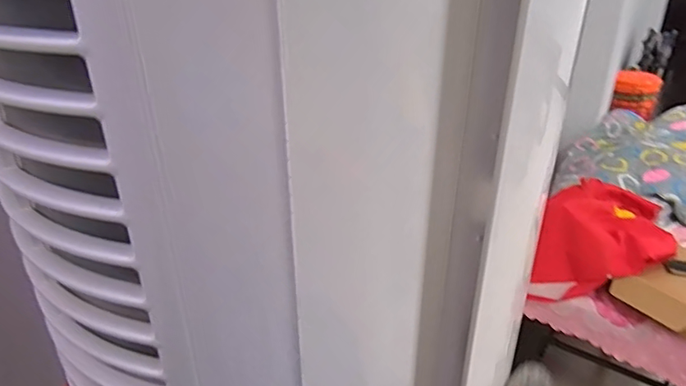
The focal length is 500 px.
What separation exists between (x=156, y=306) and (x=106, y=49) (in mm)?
119

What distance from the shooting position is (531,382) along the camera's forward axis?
1.128 feet

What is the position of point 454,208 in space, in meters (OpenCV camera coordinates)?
(0.053, 0.007, 0.235)

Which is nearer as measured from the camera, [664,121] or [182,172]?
[182,172]

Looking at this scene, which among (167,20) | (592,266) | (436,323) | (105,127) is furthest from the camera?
(592,266)

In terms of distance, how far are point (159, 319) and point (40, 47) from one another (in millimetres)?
128

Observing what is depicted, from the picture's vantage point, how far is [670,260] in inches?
56.66

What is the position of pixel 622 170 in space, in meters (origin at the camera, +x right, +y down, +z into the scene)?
(1.086, -0.088, 1.924)

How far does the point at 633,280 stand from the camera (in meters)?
1.340

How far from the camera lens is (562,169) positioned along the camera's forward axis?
2198 millimetres

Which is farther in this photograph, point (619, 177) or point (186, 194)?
point (619, 177)

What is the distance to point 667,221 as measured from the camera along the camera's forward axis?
176.2 centimetres

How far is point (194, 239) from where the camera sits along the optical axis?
213 mm

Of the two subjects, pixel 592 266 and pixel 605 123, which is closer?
pixel 592 266

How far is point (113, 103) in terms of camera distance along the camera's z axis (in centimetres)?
18.7

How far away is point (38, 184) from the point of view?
0.792ft

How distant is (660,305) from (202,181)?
1.436 m

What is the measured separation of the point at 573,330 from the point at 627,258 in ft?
0.848

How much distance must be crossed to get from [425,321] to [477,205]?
7.4 centimetres

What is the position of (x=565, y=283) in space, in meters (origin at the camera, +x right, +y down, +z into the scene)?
(0.666, 0.271, 1.477)

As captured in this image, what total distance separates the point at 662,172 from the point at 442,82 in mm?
2019

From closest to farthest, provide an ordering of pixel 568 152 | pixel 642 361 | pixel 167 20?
1. pixel 167 20
2. pixel 642 361
3. pixel 568 152

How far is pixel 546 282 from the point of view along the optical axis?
5.075 ft
